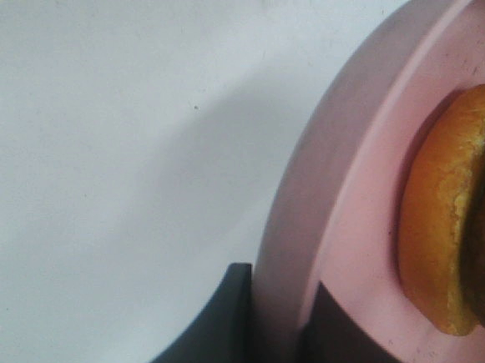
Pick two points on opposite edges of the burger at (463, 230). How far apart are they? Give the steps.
Real size ≈ 8.7 cm
Edges: (449, 334), (484, 84)
Apparent size = √((484 - 449)² + (334 - 84)²) = 252 px
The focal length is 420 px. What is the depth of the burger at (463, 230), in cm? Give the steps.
Depth = focal length × real size / apparent size = 420 × 8.7 / 252 = 14.5 cm
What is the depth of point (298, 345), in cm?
8.1
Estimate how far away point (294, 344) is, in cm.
8.1
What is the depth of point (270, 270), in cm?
8.5
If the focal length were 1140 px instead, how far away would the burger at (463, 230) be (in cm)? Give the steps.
Depth = focal length × real size / apparent size = 1140 × 8.7 / 252 = 39.4 cm
